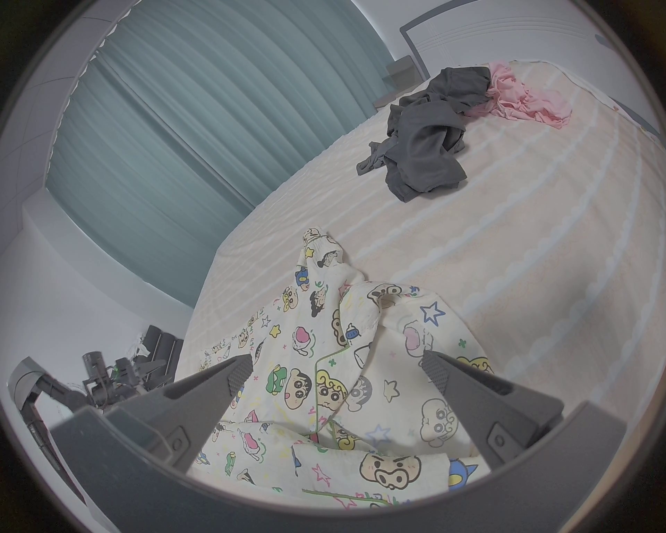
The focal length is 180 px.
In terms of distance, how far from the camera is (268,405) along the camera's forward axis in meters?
0.223

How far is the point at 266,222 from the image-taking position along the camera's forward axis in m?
0.758

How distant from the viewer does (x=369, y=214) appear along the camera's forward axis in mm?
345

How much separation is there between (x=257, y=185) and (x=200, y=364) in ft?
4.363

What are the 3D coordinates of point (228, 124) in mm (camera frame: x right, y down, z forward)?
(-752, -1027, 970)

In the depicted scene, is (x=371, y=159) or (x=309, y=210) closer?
(x=371, y=159)

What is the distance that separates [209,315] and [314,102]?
1.486m

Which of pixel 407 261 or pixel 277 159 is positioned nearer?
pixel 407 261

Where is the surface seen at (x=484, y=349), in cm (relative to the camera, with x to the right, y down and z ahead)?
(14.1, 7.7, 12.6)

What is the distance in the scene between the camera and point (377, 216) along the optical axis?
1.073ft

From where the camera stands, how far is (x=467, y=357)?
123mm

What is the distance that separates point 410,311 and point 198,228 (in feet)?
6.098

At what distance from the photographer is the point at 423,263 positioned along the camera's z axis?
0.218m

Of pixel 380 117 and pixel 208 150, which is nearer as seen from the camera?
pixel 380 117

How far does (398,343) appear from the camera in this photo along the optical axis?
7.11 inches

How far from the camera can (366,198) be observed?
38.8 cm

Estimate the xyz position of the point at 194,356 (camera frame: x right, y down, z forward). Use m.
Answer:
(-0.480, 0.310, 0.489)

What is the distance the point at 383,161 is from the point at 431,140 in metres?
0.214

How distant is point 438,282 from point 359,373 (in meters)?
0.136

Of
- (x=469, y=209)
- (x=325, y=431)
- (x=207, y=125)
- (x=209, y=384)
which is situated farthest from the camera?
(x=207, y=125)

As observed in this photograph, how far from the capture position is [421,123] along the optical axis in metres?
0.232

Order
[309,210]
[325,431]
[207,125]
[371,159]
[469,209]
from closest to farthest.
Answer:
1. [325,431]
2. [469,209]
3. [371,159]
4. [309,210]
5. [207,125]

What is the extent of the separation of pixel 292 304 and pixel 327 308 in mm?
125
